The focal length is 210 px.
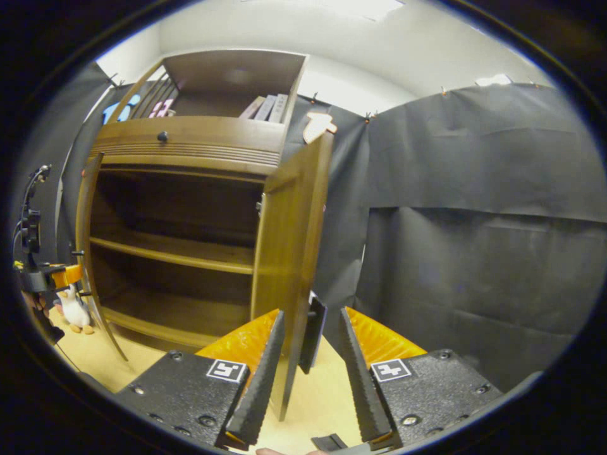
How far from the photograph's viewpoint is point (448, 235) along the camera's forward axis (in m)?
0.581

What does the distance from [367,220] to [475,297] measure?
2.742 feet

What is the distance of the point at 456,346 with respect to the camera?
1.375 feet

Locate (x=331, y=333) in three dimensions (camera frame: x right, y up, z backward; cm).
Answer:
(17.8, -78.1, -114.2)

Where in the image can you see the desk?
(320,398)

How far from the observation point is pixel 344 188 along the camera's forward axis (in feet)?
3.805

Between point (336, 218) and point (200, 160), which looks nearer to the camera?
point (200, 160)

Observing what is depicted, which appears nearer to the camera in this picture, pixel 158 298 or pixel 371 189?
pixel 158 298

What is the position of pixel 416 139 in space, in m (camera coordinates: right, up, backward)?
(0.529, 0.479, -0.772)

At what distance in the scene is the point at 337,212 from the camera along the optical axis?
1150mm

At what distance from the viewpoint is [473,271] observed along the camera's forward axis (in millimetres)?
460

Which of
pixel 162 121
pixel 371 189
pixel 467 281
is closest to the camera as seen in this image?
pixel 162 121

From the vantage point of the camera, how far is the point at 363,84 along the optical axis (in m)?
1.258

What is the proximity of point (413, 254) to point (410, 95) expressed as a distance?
6.173ft

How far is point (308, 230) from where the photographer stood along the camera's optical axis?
0.157 meters

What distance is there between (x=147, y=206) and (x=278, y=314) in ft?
2.529

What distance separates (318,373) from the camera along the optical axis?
1.581ft

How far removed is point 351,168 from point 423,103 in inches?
25.22
